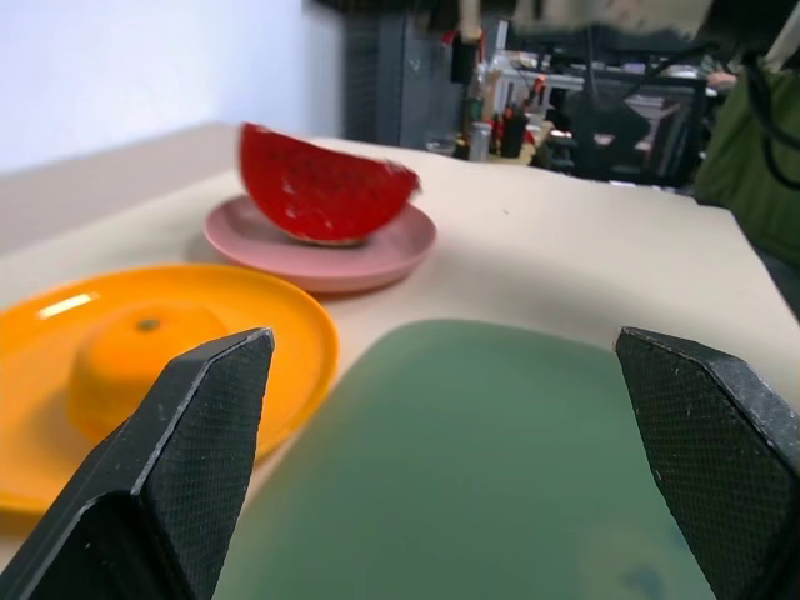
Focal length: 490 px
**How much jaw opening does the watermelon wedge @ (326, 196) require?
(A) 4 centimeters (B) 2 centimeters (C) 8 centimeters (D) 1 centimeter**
C

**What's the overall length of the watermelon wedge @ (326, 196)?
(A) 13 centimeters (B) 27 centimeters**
A

